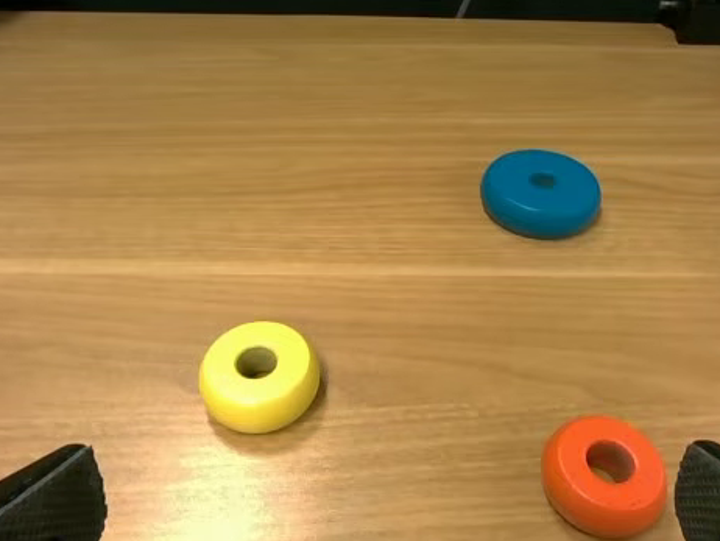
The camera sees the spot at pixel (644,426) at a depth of 24 cm.
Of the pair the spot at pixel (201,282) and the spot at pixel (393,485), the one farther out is the spot at pixel (201,282).
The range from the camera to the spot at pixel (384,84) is 47 cm.
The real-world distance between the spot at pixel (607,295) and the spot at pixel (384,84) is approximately 25 cm.
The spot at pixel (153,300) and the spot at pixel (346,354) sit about 10 cm from each other.
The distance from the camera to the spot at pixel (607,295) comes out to 30 cm.
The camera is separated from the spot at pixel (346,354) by 27 cm.
